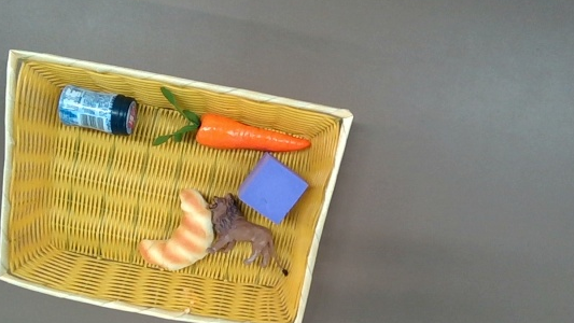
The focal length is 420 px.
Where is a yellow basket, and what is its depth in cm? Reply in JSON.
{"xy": [88, 193], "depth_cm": 55.4}
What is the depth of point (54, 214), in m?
0.56
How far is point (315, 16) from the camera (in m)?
0.52
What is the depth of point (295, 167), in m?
0.55
